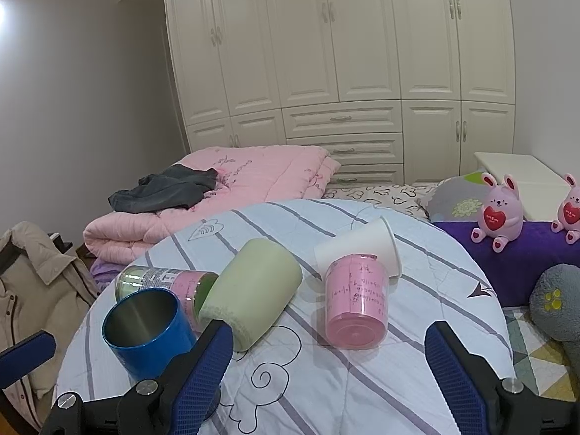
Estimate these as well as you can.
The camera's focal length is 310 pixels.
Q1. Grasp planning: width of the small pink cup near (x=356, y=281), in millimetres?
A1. 54 millimetres

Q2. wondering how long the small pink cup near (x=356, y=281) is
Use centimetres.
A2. 8.9 centimetres

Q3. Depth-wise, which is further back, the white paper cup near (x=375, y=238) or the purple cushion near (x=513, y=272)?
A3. the purple cushion

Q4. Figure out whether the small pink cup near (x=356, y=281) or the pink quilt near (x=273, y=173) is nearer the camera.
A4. the small pink cup

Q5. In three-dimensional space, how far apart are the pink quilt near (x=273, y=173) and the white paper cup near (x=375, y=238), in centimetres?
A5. 105.3 centimetres

